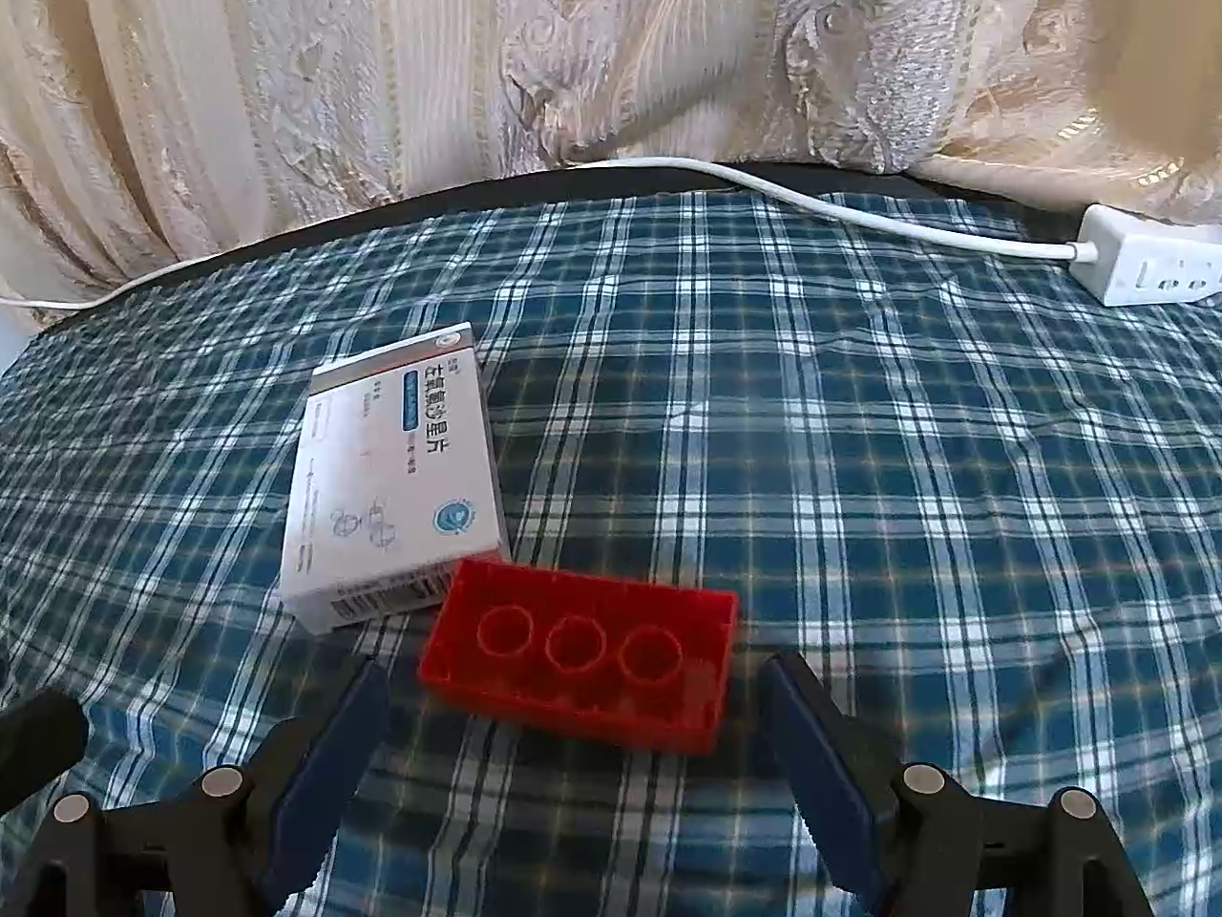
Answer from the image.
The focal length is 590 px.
how wide is the red building brick near [583, 652], more than 20 mm? Return a boolean.
Answer:
true
Could you estimate how far the medicine box near [397, 490] is from the camera in mm?
Answer:
~156 mm
The red building brick near [583, 652] or the curtain near [574, 3]: which one is nearer the camera?
Answer:
the red building brick
